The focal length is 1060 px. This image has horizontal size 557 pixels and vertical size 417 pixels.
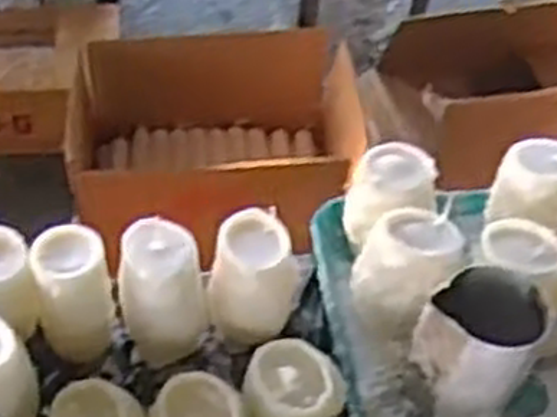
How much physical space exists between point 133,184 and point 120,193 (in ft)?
0.066

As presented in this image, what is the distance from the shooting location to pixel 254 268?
835 mm

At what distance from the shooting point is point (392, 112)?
167.5 cm

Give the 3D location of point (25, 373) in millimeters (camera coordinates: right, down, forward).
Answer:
(-190, 124, 779)

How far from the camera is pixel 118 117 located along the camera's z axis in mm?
1544

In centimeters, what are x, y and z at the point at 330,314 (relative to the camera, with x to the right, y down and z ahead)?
(4.3, 9.1, 91.2)

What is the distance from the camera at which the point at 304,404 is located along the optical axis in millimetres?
796

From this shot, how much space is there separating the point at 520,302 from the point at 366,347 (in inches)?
5.29

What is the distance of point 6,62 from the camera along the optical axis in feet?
6.441

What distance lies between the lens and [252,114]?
1.574 meters

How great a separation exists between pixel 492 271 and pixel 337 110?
2.221 ft

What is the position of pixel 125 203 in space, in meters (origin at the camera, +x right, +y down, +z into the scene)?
(-0.190, -0.006, 1.312)

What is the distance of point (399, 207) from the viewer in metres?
0.873

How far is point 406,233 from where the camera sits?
33.96 inches

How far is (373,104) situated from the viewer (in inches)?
66.46
